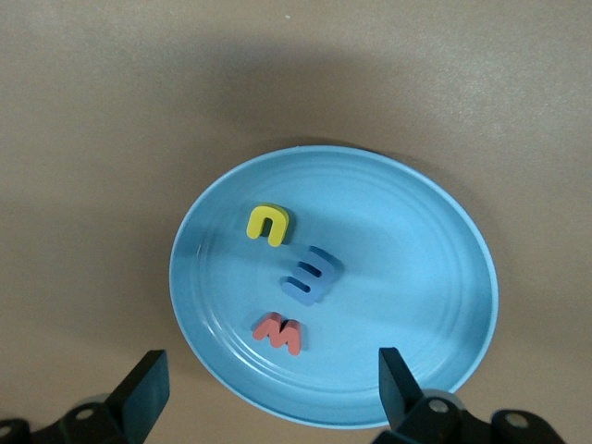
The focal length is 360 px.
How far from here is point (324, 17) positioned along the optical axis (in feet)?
0.601

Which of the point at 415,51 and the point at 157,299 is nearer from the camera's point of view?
the point at 415,51

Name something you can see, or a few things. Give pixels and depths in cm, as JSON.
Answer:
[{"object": "red foam letter", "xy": [278, 331], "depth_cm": 24.7}, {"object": "blue foam letter", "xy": [314, 276], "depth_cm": 22.5}, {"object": "yellow foam letter", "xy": [269, 213], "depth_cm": 21.7}]

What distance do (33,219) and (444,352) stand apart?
0.306 metres

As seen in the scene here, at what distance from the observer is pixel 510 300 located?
0.217 m

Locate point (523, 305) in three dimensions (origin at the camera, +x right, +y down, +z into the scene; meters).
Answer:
(0.138, 0.050, 0.217)

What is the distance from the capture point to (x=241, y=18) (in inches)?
7.52

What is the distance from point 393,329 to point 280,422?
0.439ft

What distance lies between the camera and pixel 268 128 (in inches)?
8.23

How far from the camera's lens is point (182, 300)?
0.780 ft

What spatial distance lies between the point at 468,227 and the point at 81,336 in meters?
0.310

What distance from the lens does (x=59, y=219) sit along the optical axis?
0.262 meters

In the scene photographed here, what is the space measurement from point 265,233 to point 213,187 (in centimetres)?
4.8

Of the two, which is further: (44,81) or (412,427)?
(44,81)

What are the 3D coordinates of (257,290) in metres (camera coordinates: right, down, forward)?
(-0.028, 0.046, 0.246)

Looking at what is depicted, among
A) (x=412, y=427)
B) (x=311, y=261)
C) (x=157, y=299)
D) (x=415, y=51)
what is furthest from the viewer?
(x=157, y=299)

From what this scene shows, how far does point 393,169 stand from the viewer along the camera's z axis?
0.604ft

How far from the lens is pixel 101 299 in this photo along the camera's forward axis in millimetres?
282
